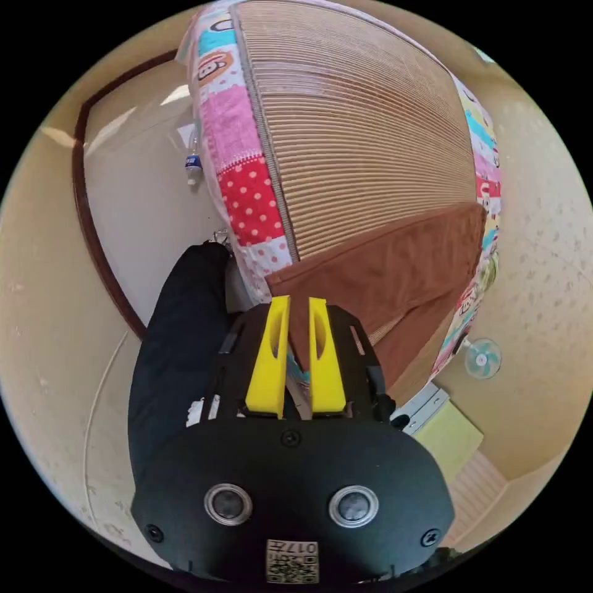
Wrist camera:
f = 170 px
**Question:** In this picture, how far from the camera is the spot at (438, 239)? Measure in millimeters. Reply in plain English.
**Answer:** Roughly 389 millimetres.

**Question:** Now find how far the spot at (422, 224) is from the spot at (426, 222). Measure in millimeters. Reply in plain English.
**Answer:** They're about 22 millimetres apart.

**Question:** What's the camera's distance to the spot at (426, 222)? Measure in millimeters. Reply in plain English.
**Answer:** It's roughly 360 millimetres from the lens.

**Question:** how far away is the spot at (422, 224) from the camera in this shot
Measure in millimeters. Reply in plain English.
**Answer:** Approximately 357 millimetres.

